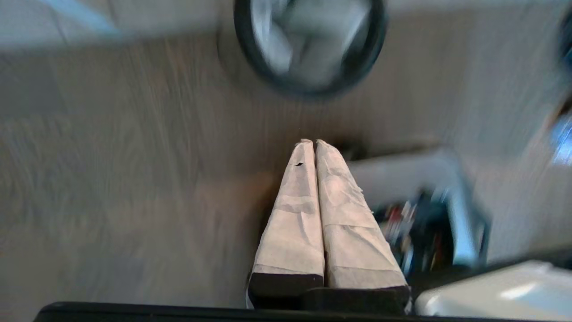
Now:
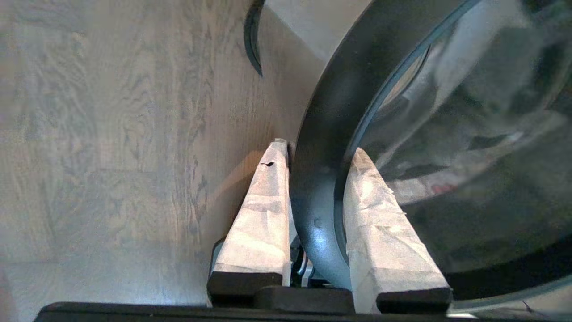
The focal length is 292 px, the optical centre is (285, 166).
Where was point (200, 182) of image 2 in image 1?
[216, 219]
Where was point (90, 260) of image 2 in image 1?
out of view
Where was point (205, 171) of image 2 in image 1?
[216, 208]
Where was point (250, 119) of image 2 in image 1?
[245, 144]
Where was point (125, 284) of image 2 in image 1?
out of view
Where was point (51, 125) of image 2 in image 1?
[55, 209]
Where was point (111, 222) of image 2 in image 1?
[139, 289]
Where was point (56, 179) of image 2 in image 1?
[73, 261]
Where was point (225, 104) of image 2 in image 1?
[216, 138]
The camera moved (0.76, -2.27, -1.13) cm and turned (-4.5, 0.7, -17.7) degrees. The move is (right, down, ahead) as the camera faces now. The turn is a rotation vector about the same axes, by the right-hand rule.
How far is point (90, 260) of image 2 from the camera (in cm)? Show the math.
Match in image 1: out of view, so can't triangulate
Depth ≈ 81.5 cm
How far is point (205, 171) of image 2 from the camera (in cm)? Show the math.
Match in image 1: (216, 208)
Lens distortion: small
With the camera's turn undone = (216, 208) rotated by (4.5, -0.7, 17.7) degrees = (207, 162)
Shift in y = 162 − 171 = -9 px, too small to triangulate
Depth ≈ 76.4 cm
